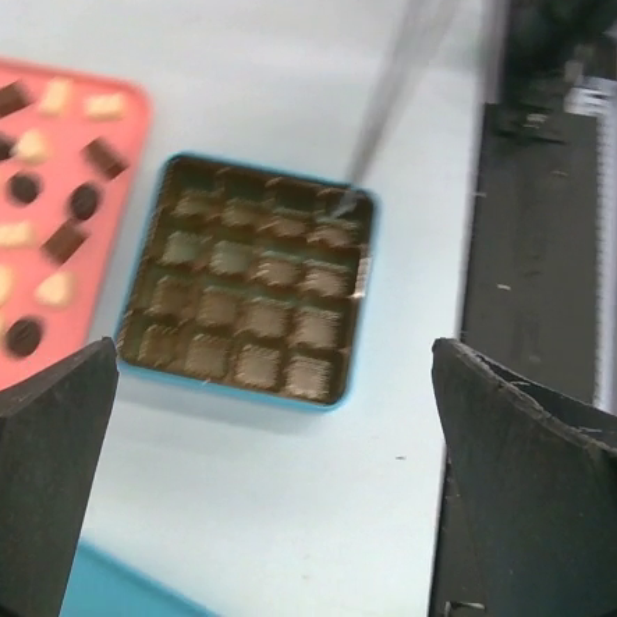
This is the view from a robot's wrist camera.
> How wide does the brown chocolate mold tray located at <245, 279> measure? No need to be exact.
18cm
